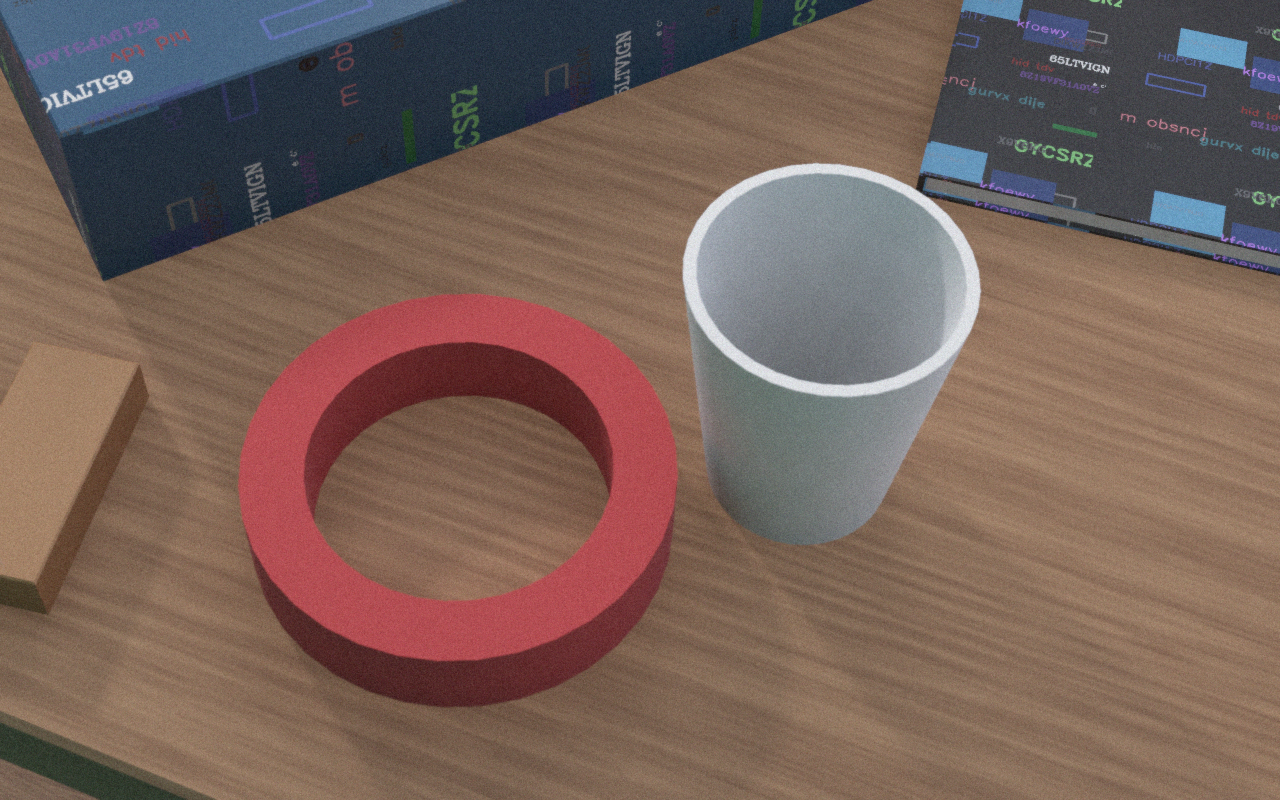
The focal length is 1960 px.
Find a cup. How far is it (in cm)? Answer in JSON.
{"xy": [827, 317], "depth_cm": 50.1}
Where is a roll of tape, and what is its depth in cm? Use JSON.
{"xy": [459, 634], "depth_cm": 45.5}
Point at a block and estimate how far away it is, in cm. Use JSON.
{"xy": [58, 462], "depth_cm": 48.9}
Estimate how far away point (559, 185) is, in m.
0.568
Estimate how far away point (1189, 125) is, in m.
0.577
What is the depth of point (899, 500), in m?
0.509
